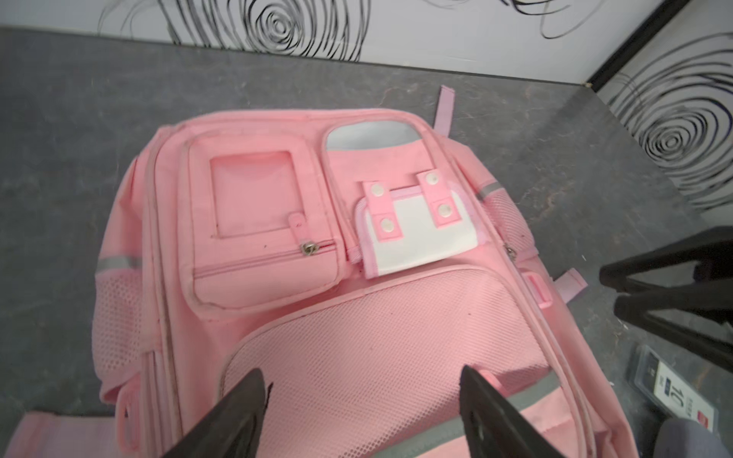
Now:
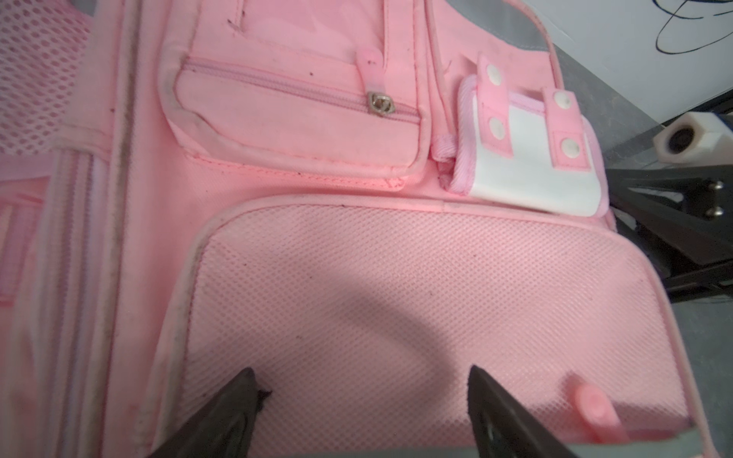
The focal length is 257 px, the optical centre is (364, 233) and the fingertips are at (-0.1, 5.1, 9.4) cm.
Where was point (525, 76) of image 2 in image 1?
[409, 163]
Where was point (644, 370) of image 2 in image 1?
[514, 347]
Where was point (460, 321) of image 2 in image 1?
[391, 359]
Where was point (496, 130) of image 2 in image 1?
[387, 227]
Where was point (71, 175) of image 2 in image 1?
[147, 366]
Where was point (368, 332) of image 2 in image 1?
[339, 389]
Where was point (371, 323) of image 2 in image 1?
[339, 382]
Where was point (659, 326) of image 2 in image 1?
[518, 316]
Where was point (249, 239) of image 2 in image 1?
[249, 358]
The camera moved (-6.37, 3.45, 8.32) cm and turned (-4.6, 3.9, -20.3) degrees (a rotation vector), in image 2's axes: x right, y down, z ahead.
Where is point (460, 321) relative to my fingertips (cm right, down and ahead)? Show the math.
Match in image 1: (391, 359)
Lens distortion: small
Without the rotation = (391, 359) rotated by (4.6, -3.9, 20.3) degrees = (333, 333)
Disparity in x = 333 - 460 = -127 px
Pixels from centre = 333 - 364 = -31 px
Depth = (focal length * move right - pixels from centre * move ahead) / disparity = (257 * (-6.37) - (-31) * 8.32) / (-127) = (-1637.09 - (-257.92)) / (-127) = -1379.17 / (-127) = 10.9 cm
Right of the camera ~ 4.1 cm
Down from the camera ~ 3.5 cm
Offset = (right, down, depth) - fingertips = (4.1, 3.5, 10.9) - (-0.1, 5.1, 9.4) = (4.2, -1.6, 1.5) cm
Would the fingertips close on that exact spot? no
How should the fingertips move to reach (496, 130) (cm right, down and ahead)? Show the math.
Match in image 1: (387, 227)
Lens distortion: small
Without the rotation = (387, 227) rotated by (4.6, -3.9, 20.3) degrees = (374, 212)
Disparity in x = 374 - 496 = -122 px
Pixels from centre = 374 - 364 = 10 px
Depth = (focal length * move right - pixels from centre * move ahead) / disparity = (257 * (-6.37) - 10 * 8.32) / (-122) = (-1637.09 - 83.2) / (-122) = -1720.29 / (-122) = 14.1 cm
Right of the camera ~ 7.3 cm
Down from the camera ~ -5.3 cm
Offset = (right, down, depth) - fingertips = (7.3, -5.3, 14.1) - (-0.1, 5.1, 9.4) = (7.4, -10.4, 4.7) cm
Would the fingertips close on that exact spot? no
